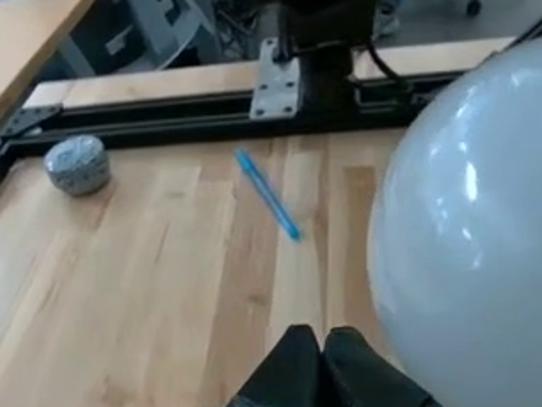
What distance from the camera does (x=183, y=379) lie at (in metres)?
0.403

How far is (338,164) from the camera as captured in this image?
572mm

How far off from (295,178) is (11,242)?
11.14 inches

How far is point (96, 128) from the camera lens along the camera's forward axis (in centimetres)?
67.0

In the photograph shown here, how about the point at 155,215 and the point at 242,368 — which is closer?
the point at 242,368

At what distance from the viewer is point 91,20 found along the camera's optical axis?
4.707 ft

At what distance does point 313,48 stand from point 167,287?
278 mm

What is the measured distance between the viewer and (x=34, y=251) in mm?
538

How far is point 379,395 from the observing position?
2.87 inches

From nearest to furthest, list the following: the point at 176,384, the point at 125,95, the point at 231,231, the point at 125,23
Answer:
the point at 176,384 → the point at 231,231 → the point at 125,95 → the point at 125,23

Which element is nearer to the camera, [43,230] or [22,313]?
[22,313]

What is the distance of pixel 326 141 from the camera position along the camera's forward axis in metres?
0.608

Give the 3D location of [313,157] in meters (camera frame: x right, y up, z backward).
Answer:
(0.043, 0.045, -0.589)

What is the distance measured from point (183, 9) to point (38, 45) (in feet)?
2.556

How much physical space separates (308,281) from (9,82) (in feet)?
2.169

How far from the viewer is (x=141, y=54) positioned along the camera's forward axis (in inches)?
60.70

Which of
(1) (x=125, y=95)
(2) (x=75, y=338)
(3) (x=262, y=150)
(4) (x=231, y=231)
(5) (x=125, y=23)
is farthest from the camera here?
(5) (x=125, y=23)

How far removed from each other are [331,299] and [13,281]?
28.7cm

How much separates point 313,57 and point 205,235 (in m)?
0.218

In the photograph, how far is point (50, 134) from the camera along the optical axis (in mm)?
668

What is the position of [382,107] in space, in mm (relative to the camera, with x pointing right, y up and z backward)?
(115, 98, -605)

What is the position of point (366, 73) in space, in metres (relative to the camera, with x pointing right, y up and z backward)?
(0.108, 0.145, -0.665)

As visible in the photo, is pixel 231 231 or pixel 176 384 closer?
pixel 176 384
